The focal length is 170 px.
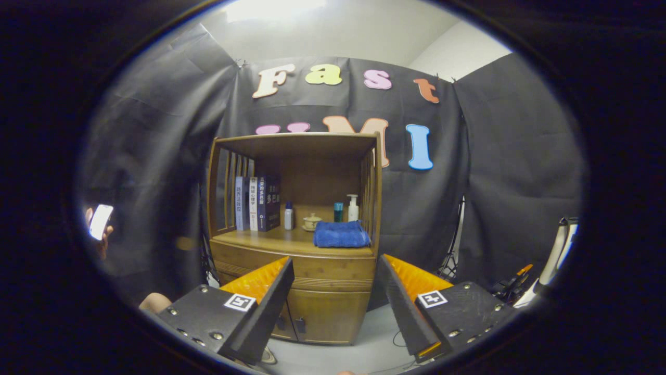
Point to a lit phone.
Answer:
(100,221)

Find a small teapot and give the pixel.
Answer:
(311, 222)

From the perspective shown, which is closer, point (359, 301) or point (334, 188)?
point (359, 301)

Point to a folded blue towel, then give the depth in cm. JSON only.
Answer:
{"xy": [341, 234], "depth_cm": 51.3}

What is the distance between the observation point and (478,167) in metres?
0.751

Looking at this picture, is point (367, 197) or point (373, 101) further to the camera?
point (373, 101)

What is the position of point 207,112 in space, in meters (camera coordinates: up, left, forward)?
(0.557, 0.769, 0.663)

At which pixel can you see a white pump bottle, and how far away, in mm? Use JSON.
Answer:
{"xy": [353, 208], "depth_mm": 725}

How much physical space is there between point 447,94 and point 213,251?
1.673 metres

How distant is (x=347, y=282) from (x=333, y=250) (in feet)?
0.403

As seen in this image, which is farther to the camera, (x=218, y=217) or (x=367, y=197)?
(x=218, y=217)

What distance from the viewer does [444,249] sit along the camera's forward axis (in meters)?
0.915

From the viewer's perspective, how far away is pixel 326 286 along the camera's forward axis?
0.440 m

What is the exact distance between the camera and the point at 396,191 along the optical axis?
0.857 m

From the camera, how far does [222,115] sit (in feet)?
2.562

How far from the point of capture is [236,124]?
2.673 feet

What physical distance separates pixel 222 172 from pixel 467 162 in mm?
1480

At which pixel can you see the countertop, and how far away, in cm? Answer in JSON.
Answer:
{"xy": [281, 240], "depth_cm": 54.9}

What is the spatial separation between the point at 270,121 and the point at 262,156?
274 mm

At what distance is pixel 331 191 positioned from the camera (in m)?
0.818

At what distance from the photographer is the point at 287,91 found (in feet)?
2.656

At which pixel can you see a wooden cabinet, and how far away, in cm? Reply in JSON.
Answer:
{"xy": [294, 291], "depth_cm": 44.0}

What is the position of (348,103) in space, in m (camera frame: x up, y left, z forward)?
(0.576, -0.061, 0.823)
